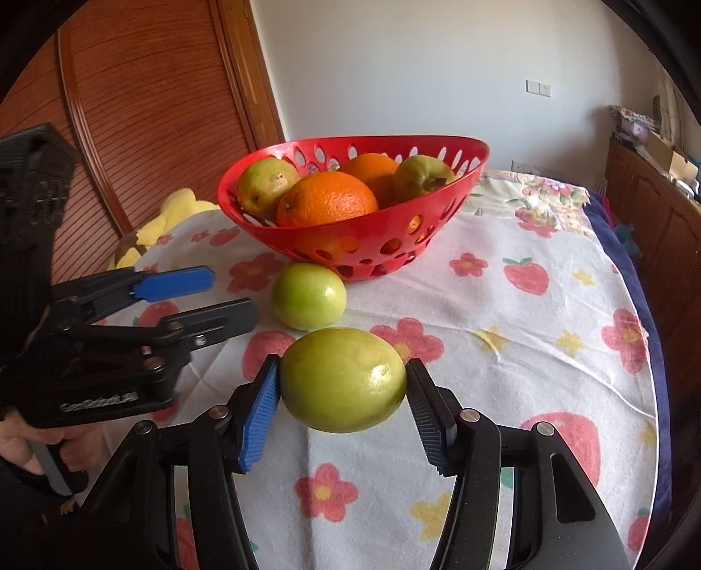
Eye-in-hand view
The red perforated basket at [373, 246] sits 16.8 cm from the camera.
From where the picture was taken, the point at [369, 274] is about 21.9 cm away.
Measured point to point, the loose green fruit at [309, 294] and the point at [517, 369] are 15.1 cm apart.
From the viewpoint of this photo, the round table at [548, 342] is 15.4 cm away.
